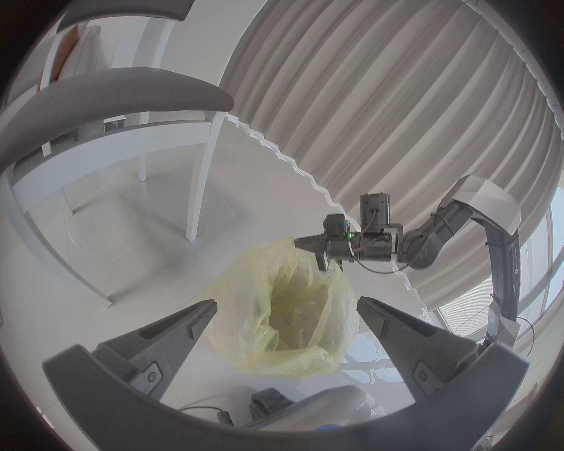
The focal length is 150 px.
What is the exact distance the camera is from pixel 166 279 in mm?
365

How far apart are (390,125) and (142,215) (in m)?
1.507

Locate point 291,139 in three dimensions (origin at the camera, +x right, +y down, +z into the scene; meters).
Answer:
(0.080, -0.777, 1.256)

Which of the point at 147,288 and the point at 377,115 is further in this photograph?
the point at 377,115

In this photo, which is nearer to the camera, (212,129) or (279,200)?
(212,129)

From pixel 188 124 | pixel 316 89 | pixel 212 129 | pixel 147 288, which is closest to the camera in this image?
pixel 188 124

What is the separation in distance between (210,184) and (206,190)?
4.7 cm

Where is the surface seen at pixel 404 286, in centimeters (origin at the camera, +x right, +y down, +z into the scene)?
(113.6, 55.7, 113.9)

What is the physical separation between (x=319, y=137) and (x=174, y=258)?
50.12 inches

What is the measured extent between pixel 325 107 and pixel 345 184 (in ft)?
2.194

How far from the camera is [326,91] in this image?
0.943 metres

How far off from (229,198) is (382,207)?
2.086 feet

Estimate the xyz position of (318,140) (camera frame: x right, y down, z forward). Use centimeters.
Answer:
(29.5, -71.7, 114.6)

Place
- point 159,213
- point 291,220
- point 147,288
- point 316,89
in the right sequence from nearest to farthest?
1. point 147,288
2. point 159,213
3. point 291,220
4. point 316,89

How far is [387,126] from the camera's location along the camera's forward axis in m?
0.849

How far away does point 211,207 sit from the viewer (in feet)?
2.012

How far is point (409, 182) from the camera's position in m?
0.914

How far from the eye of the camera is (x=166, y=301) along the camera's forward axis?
0.330 meters

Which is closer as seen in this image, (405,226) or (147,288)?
(147,288)

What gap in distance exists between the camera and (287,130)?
1272 millimetres

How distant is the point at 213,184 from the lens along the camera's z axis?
27.51 inches

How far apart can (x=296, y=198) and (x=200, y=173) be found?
77.9cm

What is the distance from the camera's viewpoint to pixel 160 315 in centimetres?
30.0
